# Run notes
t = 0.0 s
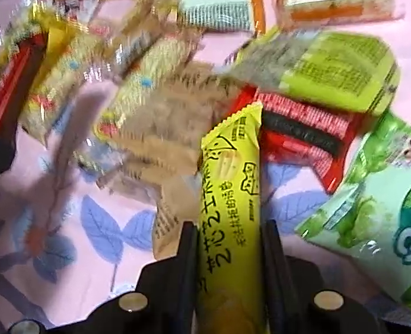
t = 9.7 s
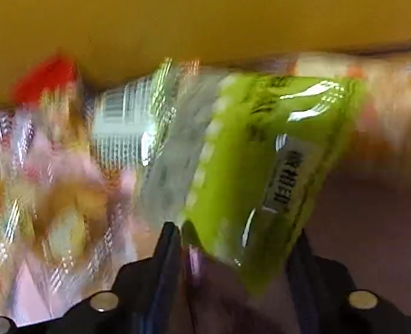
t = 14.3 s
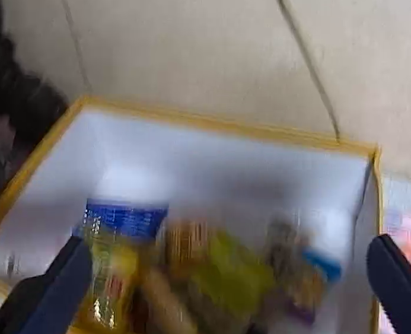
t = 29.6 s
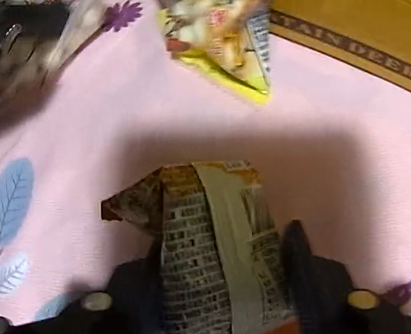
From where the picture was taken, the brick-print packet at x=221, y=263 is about 9.9 cm away.
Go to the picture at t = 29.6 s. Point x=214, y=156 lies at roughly 14.5 cm from the camera.
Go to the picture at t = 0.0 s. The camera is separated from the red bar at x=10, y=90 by 17.6 cm.
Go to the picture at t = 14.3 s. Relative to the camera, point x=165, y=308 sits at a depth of 29.0 cm.
